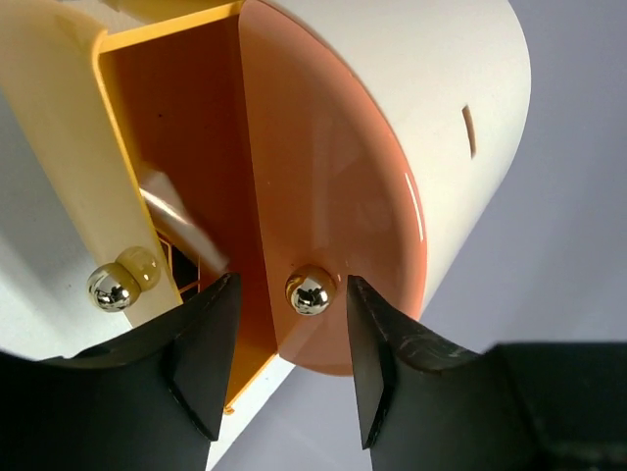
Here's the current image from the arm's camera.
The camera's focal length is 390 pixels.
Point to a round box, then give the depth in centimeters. (411, 118), 13.2 cm
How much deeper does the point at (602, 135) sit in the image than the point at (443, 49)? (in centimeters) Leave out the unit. 19.9
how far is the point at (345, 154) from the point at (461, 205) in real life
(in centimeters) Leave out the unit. 6.7
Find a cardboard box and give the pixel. not found
